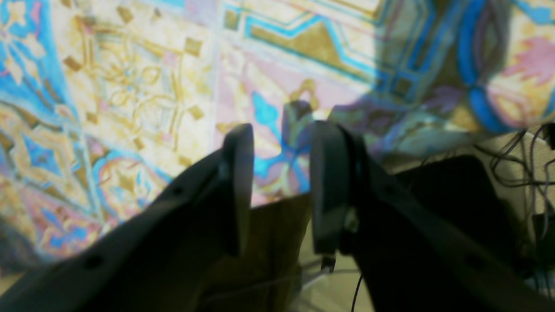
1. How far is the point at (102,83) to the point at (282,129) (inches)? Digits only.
4.2
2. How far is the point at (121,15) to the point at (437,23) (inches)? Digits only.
5.3
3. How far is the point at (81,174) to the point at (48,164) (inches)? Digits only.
1.3
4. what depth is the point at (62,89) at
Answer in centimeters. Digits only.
19.1
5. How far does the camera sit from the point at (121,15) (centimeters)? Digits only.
14.8
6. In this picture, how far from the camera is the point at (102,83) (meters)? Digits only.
0.176
